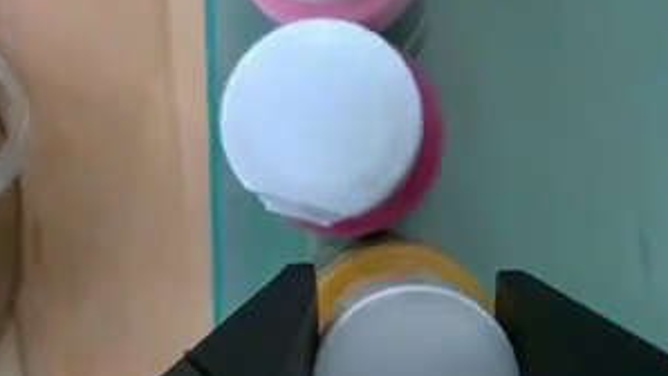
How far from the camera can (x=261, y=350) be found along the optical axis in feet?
0.256

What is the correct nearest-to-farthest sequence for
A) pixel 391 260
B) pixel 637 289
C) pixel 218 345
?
pixel 218 345 < pixel 391 260 < pixel 637 289

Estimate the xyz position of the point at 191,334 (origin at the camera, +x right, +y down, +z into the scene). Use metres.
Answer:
(-0.039, 0.041, 0.202)

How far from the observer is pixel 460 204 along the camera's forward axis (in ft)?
0.630

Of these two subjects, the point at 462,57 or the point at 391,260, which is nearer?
the point at 391,260

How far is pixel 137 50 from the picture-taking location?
205 mm

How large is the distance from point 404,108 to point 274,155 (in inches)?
0.70

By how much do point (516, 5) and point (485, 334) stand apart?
124 mm

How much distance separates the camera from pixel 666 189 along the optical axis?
18.5cm

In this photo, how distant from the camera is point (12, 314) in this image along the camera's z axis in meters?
0.210

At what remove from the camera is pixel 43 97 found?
0.687 ft

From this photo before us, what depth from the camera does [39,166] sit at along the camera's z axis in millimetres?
209

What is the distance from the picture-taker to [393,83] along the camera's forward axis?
93 millimetres

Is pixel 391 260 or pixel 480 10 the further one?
pixel 480 10

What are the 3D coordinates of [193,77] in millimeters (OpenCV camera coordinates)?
(-39, -31, 203)

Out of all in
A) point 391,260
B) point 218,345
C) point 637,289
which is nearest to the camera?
point 218,345

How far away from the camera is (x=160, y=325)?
20.4 centimetres

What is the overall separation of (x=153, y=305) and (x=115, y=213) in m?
0.028

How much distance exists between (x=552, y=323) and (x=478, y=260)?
0.107 meters

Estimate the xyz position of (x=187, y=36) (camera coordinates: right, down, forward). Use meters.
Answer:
(-0.041, -0.042, 0.203)

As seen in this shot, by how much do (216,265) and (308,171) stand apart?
114 millimetres

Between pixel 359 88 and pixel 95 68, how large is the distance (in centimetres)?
13.6
